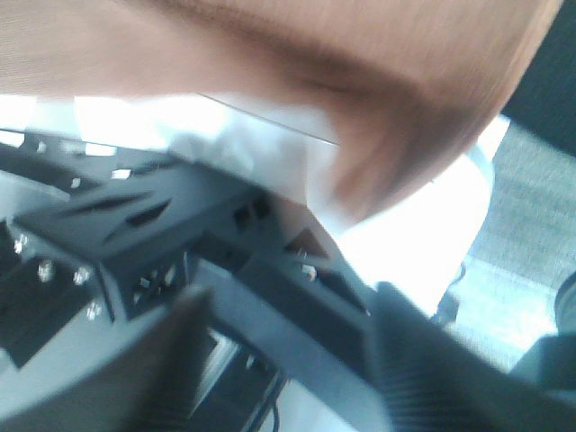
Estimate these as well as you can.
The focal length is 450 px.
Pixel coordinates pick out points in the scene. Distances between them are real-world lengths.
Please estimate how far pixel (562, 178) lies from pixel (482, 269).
11.7 inches.
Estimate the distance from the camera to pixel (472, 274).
44.4 inches.
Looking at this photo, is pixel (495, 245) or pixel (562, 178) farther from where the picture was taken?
Pixel (495, 245).
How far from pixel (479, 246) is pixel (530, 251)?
4.2 inches.
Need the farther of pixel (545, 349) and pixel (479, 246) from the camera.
Pixel (479, 246).
